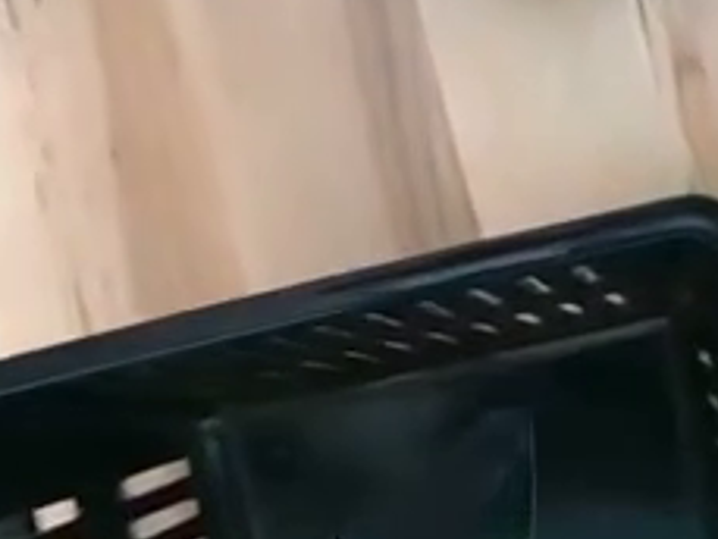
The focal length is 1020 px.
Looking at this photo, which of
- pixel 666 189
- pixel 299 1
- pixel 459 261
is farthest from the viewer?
pixel 299 1

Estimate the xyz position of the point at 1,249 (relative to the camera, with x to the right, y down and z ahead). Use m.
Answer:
(-0.063, -0.004, 0.205)

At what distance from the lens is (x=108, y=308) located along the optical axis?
198mm

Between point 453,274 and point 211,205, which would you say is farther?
point 211,205

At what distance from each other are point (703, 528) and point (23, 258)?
0.431 ft

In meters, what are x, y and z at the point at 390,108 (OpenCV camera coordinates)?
(0.006, -0.028, 0.180)

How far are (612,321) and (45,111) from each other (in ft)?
0.363

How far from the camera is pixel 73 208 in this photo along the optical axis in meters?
0.200

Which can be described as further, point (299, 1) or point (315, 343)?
point (299, 1)

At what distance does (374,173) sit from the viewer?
0.181m

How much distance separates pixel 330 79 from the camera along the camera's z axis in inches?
7.22

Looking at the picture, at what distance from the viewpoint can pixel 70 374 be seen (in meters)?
0.140

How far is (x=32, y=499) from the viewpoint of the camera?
16.1 cm

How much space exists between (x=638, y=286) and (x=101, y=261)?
10.4 centimetres

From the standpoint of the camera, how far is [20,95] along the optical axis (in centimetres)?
20.4

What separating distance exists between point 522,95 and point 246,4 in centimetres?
5.2

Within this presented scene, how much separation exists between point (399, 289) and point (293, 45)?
0.248 feet

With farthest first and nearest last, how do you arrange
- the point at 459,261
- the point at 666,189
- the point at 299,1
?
the point at 299,1 > the point at 666,189 > the point at 459,261

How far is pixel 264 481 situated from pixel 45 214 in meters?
0.063

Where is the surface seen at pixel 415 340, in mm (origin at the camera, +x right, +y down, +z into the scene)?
(9, 10, 150)

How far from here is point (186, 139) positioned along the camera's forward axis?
0.632 feet

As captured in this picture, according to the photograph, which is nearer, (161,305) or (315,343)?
(315,343)

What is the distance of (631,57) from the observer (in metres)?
0.165
